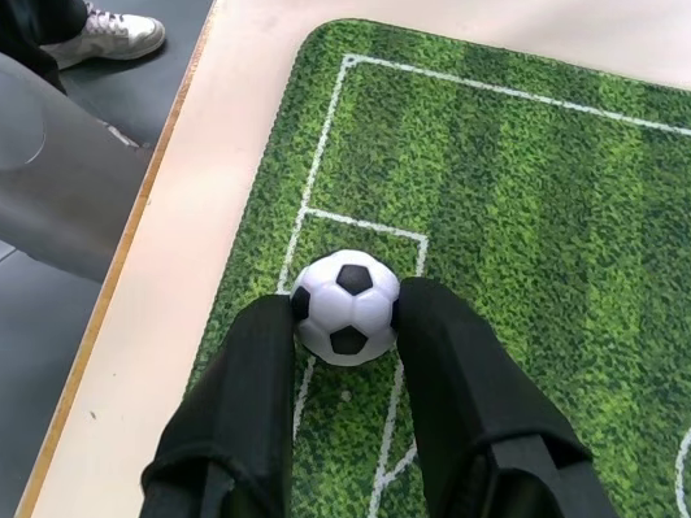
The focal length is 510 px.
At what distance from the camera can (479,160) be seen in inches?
5.21

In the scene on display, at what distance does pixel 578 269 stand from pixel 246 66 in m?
0.102

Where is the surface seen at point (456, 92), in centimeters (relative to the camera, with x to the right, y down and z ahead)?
(3.0, -4.5, 14.0)

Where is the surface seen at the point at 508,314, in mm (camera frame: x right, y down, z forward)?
(37, 13, 118)

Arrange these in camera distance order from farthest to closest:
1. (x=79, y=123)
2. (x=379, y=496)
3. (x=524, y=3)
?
1. (x=79, y=123)
2. (x=524, y=3)
3. (x=379, y=496)

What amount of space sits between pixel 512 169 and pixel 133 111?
0.904 m

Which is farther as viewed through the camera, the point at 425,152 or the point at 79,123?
the point at 79,123

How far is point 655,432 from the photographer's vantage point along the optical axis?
0.110 m

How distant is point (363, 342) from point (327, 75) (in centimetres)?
8.0

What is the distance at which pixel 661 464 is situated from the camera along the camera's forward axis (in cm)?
10.8

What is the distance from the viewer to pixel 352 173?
5.12 inches

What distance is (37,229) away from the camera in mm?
283

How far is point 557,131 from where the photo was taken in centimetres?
13.6

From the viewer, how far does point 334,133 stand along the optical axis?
0.439 feet

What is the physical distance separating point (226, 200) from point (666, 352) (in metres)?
0.109

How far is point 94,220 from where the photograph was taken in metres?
0.303

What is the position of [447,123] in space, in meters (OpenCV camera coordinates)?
(0.027, -0.035, 0.136)

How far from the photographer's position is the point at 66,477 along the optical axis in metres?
0.104

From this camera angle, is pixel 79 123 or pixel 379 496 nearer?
pixel 379 496

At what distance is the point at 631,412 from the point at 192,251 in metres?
0.106

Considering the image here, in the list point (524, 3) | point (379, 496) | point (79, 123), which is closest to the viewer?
point (379, 496)

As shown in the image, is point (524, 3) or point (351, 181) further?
point (524, 3)

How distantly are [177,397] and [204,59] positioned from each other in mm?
93
